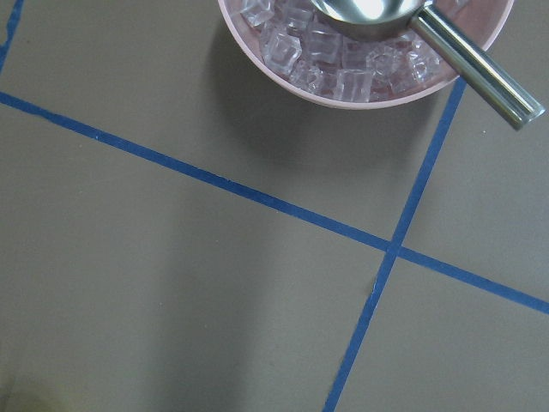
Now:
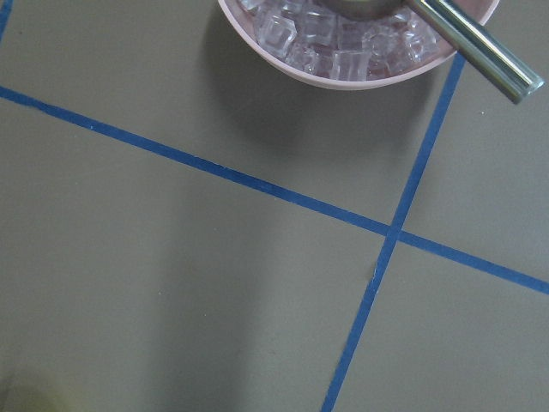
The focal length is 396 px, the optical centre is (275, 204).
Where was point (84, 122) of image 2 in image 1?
[89, 132]
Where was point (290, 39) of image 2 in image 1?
[295, 56]
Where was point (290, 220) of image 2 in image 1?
[291, 233]
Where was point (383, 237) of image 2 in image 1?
[383, 252]
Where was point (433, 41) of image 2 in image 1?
[436, 62]
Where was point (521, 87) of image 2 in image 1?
[522, 113]
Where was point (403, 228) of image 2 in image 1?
[403, 244]
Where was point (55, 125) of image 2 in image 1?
[60, 134]
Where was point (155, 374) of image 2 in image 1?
[154, 383]
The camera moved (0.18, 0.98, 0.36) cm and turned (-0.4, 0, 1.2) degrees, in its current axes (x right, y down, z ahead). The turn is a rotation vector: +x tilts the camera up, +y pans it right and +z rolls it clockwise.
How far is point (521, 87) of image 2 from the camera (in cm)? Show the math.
Match in image 1: (522, 113)
Lens distortion: small
Corrected for the turn = (522, 113) rotated by (0.4, 0, -1.2) degrees = (520, 105)
Disparity in y = 105 - 87 = 18 px
Pixels from centre = 105 - 204 = -99 px
Depth = (focal length × move down - pixels from centre × move ahead) / disparity = (396 × 0.98 - (-99) × 0.36) / 18 = (388.08 - (-35.64)) / 18 = 423.72 / 18 = 23.5 cm
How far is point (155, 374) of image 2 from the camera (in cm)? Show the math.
Match in image 1: (154, 383)
Lens distortion: small
Corrected for the turn = (154, 383) rotated by (0.4, 0, -1.2) degrees = (158, 382)
Disparity in y = 382 - 374 = 8 px, too small to triangulate
Depth ≈ 36.7 cm
